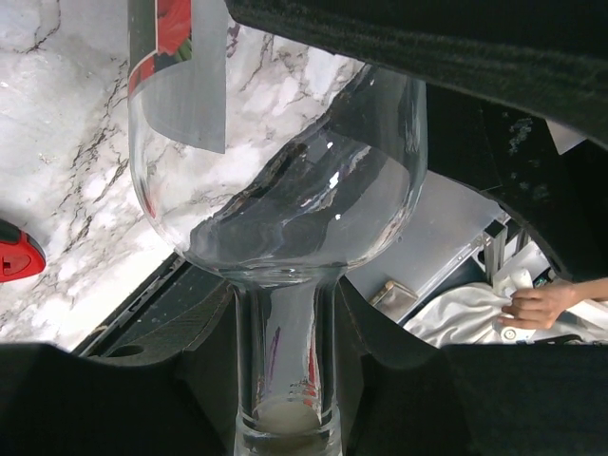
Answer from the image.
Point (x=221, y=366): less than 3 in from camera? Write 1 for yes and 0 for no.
0
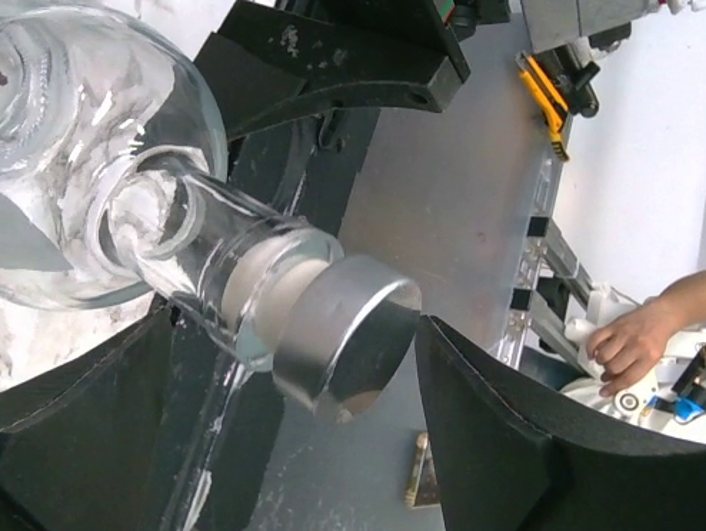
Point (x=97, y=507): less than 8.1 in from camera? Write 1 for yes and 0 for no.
1
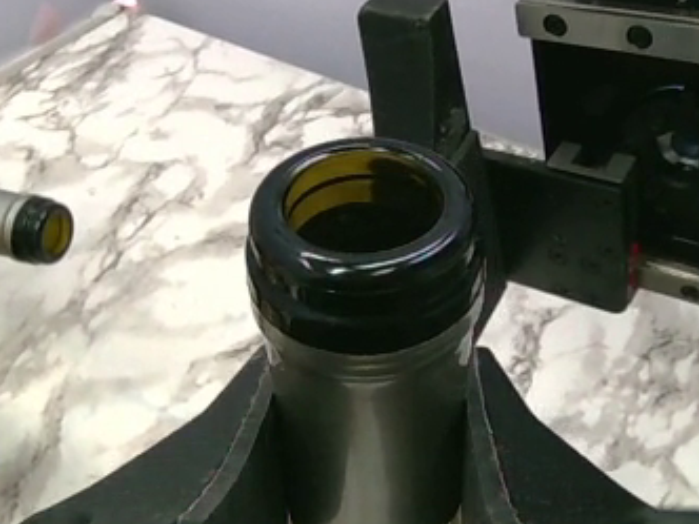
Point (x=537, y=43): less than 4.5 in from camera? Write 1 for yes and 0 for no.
0
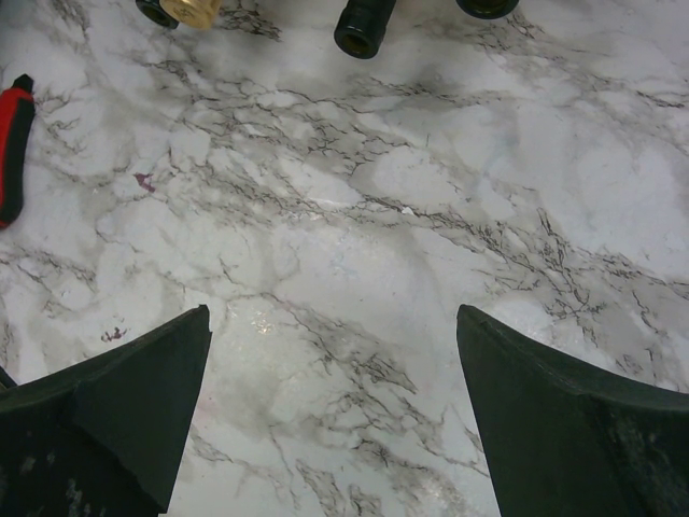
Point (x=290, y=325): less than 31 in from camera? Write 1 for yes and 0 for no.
1
